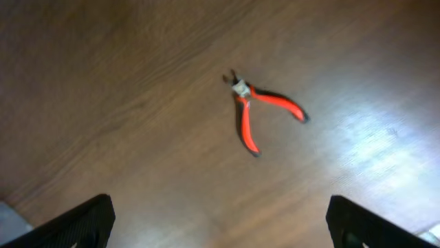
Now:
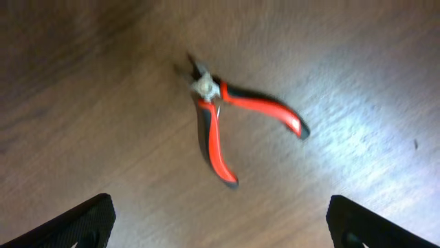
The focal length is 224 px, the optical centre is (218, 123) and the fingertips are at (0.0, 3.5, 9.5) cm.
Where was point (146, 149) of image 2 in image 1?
[200, 129]
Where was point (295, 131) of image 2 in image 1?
[299, 118]
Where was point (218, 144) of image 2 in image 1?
[248, 125]
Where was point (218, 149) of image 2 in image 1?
[248, 129]
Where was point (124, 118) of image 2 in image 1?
[188, 109]
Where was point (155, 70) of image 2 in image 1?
[210, 79]
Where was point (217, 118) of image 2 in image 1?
[247, 107]
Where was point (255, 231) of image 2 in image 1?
[274, 195]
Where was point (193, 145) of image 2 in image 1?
[231, 127]
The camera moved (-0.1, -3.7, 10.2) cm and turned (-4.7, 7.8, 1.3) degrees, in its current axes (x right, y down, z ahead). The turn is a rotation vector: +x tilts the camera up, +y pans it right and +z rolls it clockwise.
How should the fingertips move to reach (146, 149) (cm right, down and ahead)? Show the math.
In image 1: (200, 129)
Lens distortion: small
With the camera's turn undone = (200, 129) rotated by (4.7, -7.8, -1.3) degrees = (169, 111)
Disparity in y = 111 - 149 = -38 px
Pixels from centre = 111 - 123 = -12 px
Depth = (focal length * move down - pixels from centre * move ahead) / disparity = (224 * (-3.7) - (-12) * 10.2) / (-38) = (-828.8 - (-122.4)) / (-38) = -706.4 / (-38) = 18.6 cm
Right of the camera = (x - centre x) * depth / focal length = (146 - 218) * 18.6 / 224 = -6.0 cm
Down from the camera = (y - centre y) * depth / focal length = (149 - 123) * 18.6 / 224 = 2.2 cm
Offset = (right, down, depth) - fingertips = (-6.0, 2.2, 18.6) - (0.0, 3.5, 9.5) = (-6.0, -1.3, 9.1) cm
If I closed now, would that point be between the fingertips? no
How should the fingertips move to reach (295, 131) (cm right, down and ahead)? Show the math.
In image 1: (299, 118)
Lens distortion: small
With the camera's turn undone = (299, 118) rotated by (4.7, -7.8, -1.3) degrees = (266, 99)
Disparity in y = 99 - 131 = -32 px
Pixels from centre = 99 - 123 = -24 px
Depth = (focal length * move down - pixels from centre * move ahead) / disparity = (224 * (-3.7) - (-24) * 10.2) / (-32) = (-828.8 - (-244.8)) / (-32) = -584 / (-32) = 18.2 cm
Right of the camera ≈ 6.4 cm
Down from the camera ≈ 0.7 cm
Offset = (right, down, depth) - fingertips = (6.4, 0.7, 18.2) - (0.0, 3.5, 9.5) = (6.4, -2.8, 8.7) cm
If I closed now, would that point be between the fingertips? no
